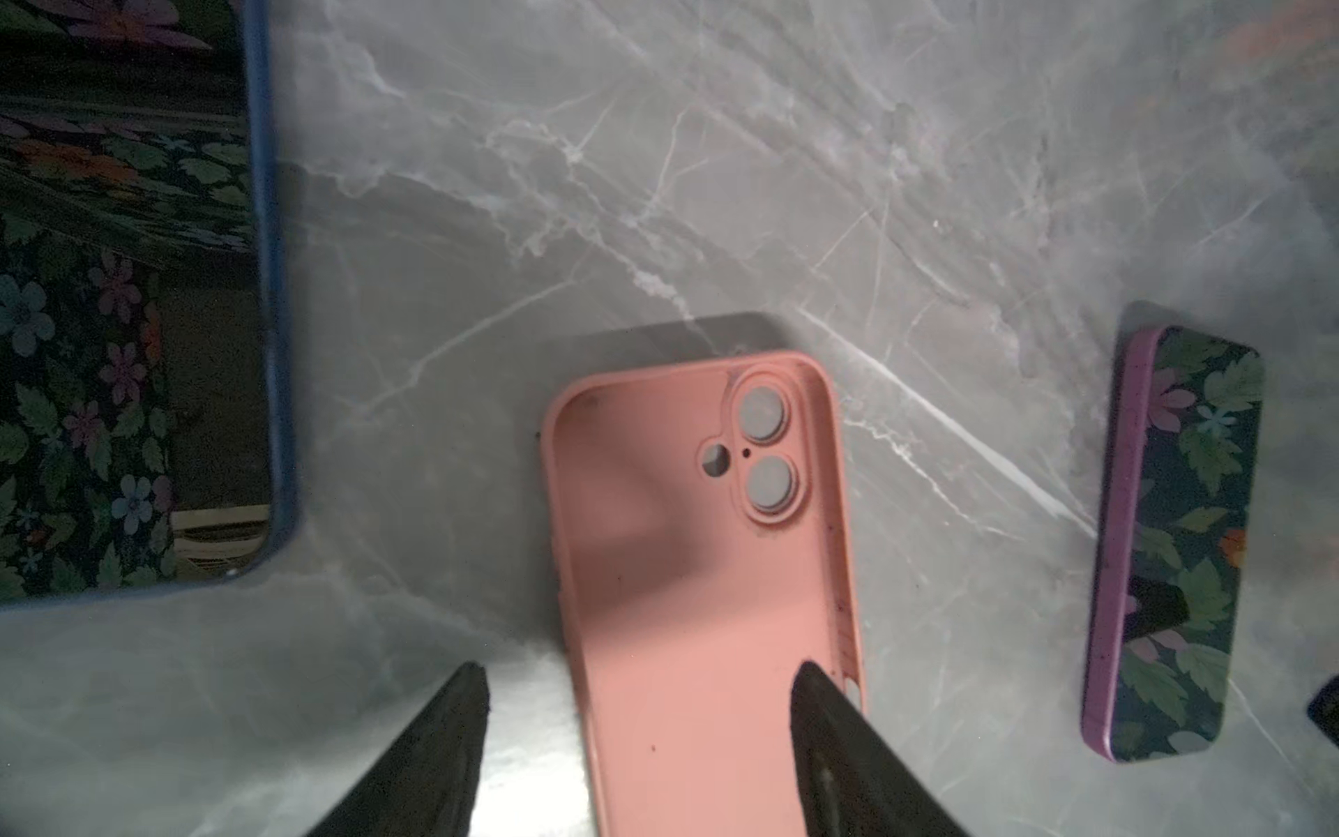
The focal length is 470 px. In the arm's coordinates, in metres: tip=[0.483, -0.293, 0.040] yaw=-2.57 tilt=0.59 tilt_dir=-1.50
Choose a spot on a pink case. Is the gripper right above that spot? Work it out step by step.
Pink case: pixel (696, 579)
Going straight down, the gripper lands at: (621, 665)
Gap right in the image: about 0.017 m
Gap up in the image: about 0.016 m
Image right, in the arm's axes = (cos(yaw), sin(yaw)) = (cos(-2.57), sin(-2.57)) = (-0.841, -0.541)
Image up, in the arm's axes = (-sin(yaw), cos(yaw)) = (0.541, -0.841)
Move = gap right * image right + gap up * image up = 0.017 * (-0.841, -0.541) + 0.016 * (0.541, -0.841) = (-0.006, -0.023) m
Goal = tip + move = (0.483, -0.293) + (-0.006, -0.023) = (0.477, -0.316) m
Length of the move = sqrt((-0.006)^2 + (-0.023)^2) = 0.024 m
Lined up (within 0.02 m)? 0.024 >= 0.02, so no
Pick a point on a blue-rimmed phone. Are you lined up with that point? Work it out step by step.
Blue-rimmed phone: pixel (131, 304)
Going straight down, the gripper lands at: (621, 665)
Gap right in the image: about -0.087 m
Gap up in the image: about 0.069 m
Image right, in the arm's axes = (cos(yaw), sin(yaw)) = (cos(-2.57), sin(-2.57)) = (-0.841, -0.541)
Image up, in the arm's axes = (-sin(yaw), cos(yaw)) = (0.541, -0.841)
Move = gap right * image right + gap up * image up = -0.087 * (-0.841, -0.541) + 0.069 * (0.541, -0.841) = (0.110, -0.011) m
Goal = tip + move = (0.483, -0.293) + (0.110, -0.011) = (0.593, -0.304) m
Length of the move = sqrt(0.110^2 + (-0.011)^2) = 0.111 m
Lined up (within 0.02 m)? 0.111 >= 0.02, so no
